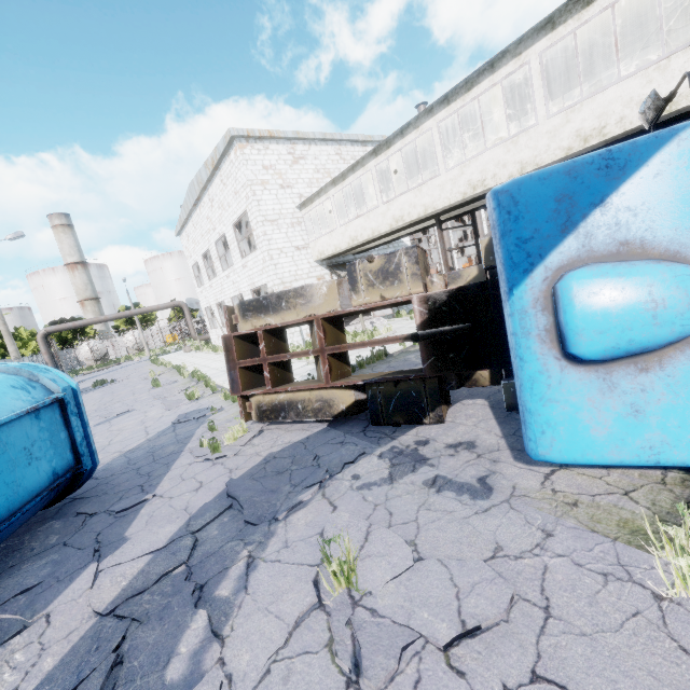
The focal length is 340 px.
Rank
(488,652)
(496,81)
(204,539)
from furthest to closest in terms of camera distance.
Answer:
(496,81), (204,539), (488,652)

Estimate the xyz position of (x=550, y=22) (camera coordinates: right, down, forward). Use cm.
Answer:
(479, -752, 804)

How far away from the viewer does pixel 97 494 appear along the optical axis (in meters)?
6.54

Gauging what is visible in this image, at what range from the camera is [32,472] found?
5332mm

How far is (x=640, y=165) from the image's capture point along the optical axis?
279 centimetres

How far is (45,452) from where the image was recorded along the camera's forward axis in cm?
566

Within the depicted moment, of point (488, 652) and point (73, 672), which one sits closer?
point (488, 652)

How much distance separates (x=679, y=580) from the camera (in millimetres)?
2430

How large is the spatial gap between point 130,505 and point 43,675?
2.72 meters

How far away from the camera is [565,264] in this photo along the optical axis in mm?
3064

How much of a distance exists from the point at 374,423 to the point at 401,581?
3482mm

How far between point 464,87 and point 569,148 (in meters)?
3.73

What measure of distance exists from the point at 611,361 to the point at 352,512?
10.4 ft

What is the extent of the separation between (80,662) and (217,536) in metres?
1.58

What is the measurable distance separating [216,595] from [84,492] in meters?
5.08

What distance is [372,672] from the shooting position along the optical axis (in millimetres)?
2365

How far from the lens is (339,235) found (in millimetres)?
16891

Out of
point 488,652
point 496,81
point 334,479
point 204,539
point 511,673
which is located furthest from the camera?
point 496,81

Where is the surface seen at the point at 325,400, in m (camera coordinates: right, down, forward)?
(-0.41, 1.13, 7.01)

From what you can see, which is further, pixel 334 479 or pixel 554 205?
pixel 334 479

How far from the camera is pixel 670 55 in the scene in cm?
672

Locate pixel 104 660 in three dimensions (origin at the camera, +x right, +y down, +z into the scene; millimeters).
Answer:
(-2046, 2678, 2930)

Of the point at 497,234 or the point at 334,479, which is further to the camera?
the point at 334,479
